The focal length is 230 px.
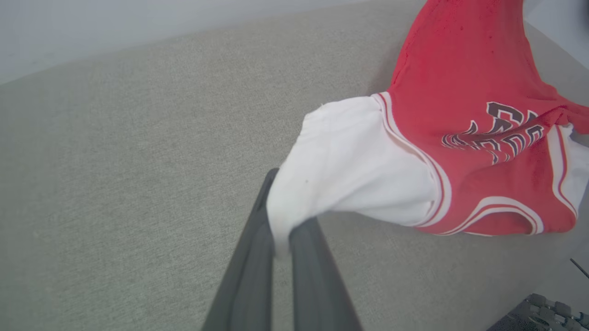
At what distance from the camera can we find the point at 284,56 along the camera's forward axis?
32.6 cm

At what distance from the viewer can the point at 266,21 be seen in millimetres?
364

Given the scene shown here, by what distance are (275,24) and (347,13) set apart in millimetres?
134

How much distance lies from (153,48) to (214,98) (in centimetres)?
15.7

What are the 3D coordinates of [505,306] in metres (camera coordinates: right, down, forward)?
(0.228, 0.161, 0.229)

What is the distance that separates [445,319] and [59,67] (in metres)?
0.589

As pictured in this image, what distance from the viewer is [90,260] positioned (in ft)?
0.633

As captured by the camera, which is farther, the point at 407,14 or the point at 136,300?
the point at 407,14

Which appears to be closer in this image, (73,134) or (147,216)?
(147,216)

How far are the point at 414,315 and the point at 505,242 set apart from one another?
0.139 m

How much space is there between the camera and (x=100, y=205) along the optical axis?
214 millimetres

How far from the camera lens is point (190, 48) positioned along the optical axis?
0.336m

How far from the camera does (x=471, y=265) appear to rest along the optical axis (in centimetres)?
22.9

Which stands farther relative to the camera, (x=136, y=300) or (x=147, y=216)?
(x=147, y=216)

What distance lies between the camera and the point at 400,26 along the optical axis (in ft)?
1.255

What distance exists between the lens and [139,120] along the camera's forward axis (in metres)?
0.262

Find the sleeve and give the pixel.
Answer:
(349, 170)

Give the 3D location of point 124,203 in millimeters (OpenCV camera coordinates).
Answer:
(-165, 44, 216)
